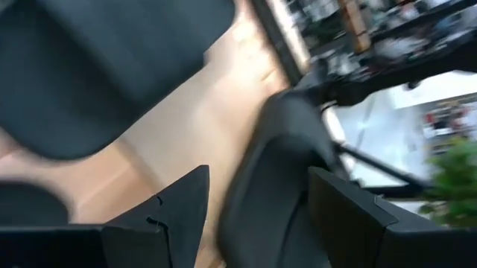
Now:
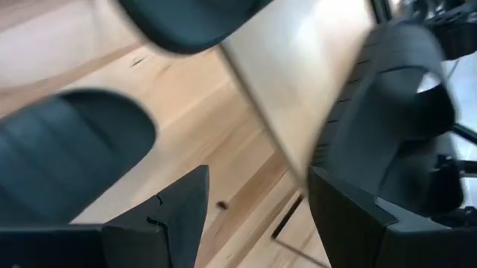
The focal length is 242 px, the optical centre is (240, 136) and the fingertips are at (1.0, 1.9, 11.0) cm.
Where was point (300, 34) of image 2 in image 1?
[196, 115]
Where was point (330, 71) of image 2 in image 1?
[230, 141]
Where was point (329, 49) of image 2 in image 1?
[226, 123]
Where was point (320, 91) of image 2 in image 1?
[221, 160]
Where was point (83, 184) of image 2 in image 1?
out of view
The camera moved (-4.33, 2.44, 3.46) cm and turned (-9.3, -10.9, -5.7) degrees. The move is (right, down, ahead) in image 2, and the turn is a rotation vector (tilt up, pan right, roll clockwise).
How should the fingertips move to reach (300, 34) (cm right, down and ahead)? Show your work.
Match in image 1: (196, 115)
Lens distortion: small
With the camera's turn undone = (196, 115) rotated by (9.3, 10.9, 5.7) degrees = (246, 73)
Shift in x = 246 - 300 = -54 px
Pixels from centre = 246 - 240 = 6 px
Depth = (focal length * move right - pixels from centre * move ahead) / shift = (242 * (-4.33) - 6 * 3.46) / (-54) = (-1047.86 - 20.76) / (-54) = -1068.62 / (-54) = 19.8 cm
Right of the camera = (x - centre x) * depth / focal length = (300 - 240) * 19.8 / 242 = 4.9 cm
Down from the camera = (y - centre y) * depth / focal length = (34 - 136) * 19.8 / 242 = -8.3 cm
Offset = (right, down, depth) - fingertips = (4.9, -8.3, 19.8) - (1.0, 1.9, 11.0) = (3.9, -10.2, 8.8) cm
Would the fingertips close on that exact spot? no
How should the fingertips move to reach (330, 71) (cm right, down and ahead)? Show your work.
Match in image 1: (230, 141)
Lens distortion: small
With the camera's turn undone = (230, 141) rotated by (9.3, 10.9, 5.7) degrees = (278, 103)
Shift in x = 278 - 330 = -52 px
Pixels from centre = 278 - 240 = 38 px
Depth = (focal length * move right - pixels from centre * move ahead) / shift = (242 * (-4.33) - 38 * 3.46) / (-52) = (-1047.86 - 131.48) / (-52) = -1179.34 / (-52) = 22.7 cm
Right of the camera = (x - centre x) * depth / focal length = (330 - 240) * 22.7 / 242 = 8.4 cm
Down from the camera = (y - centre y) * depth / focal length = (71 - 136) * 22.7 / 242 = -6.1 cm
Offset = (right, down, depth) - fingertips = (8.4, -6.1, 22.7) - (1.0, 1.9, 11.0) = (7.4, -8.0, 11.7) cm
Would the fingertips close on that exact spot? no
